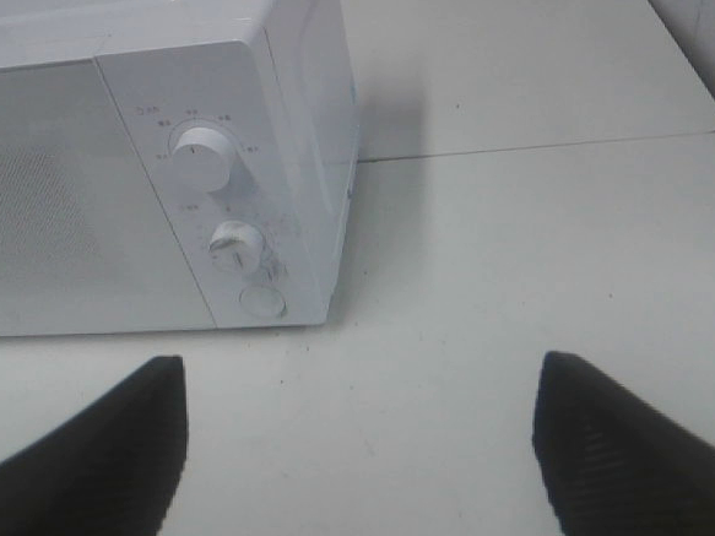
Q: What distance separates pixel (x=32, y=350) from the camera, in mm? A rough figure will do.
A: 546 millimeters
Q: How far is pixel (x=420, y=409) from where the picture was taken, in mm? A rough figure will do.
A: 441 millimeters
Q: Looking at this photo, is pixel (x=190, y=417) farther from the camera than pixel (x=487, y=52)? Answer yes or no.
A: No
